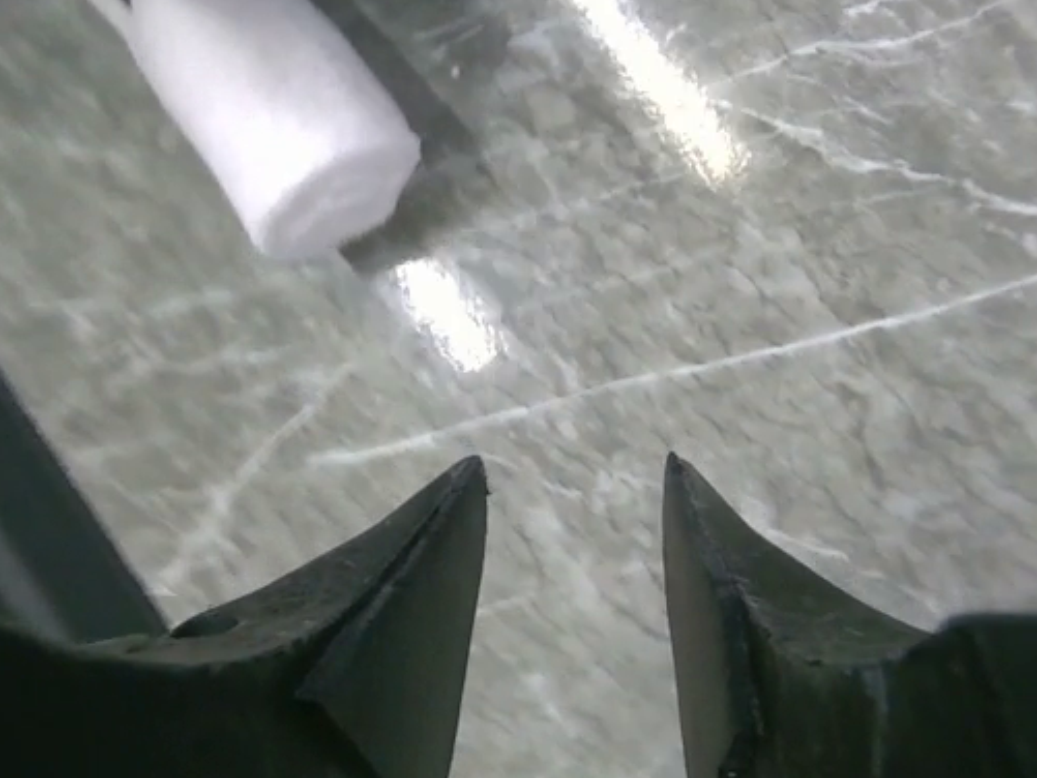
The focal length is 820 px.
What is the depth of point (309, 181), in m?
0.268
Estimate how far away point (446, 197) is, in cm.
33.3
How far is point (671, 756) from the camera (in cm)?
32.9
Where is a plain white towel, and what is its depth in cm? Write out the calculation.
Pixel: (305, 141)
Edge pixels: (181, 126), (332, 25)
Size in pixels = √((332 − 181)² + (126 − 25)²) = 182 px
Physical size ≈ 6.5 cm
Distance = focal length × physical size / size in pixels = 820 × 6.5 / 182 = 29.3 cm
